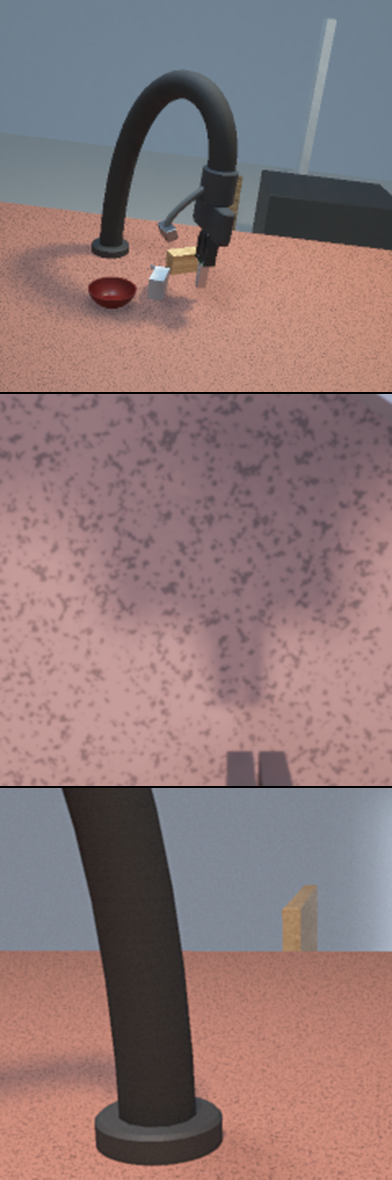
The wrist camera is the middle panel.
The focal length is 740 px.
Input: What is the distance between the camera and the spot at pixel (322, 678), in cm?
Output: 17 centimetres
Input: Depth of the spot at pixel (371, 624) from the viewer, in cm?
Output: 16 centimetres
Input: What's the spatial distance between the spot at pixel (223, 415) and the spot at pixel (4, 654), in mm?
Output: 72 millimetres
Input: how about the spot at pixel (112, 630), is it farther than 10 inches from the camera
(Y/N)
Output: N
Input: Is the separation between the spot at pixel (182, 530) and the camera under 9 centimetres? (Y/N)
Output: N
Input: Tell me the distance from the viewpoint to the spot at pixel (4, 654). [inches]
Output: 6 inches
